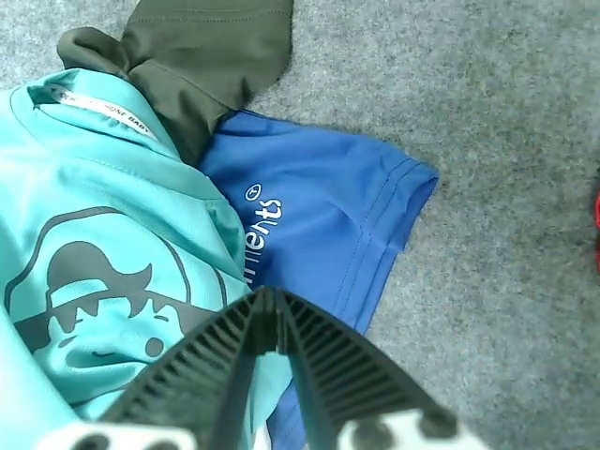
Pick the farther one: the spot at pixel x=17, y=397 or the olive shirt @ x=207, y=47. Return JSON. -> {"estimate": "olive shirt @ x=207, y=47"}
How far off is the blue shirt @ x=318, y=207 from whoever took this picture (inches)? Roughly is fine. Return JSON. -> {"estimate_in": 10}
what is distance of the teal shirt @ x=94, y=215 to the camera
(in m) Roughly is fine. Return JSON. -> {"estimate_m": 0.21}
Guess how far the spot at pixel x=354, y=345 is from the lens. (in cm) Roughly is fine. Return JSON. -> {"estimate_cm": 10}
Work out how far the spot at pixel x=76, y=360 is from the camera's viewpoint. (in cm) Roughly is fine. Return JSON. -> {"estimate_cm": 20}
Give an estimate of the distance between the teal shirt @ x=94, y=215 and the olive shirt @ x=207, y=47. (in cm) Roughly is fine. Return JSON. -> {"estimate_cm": 13}
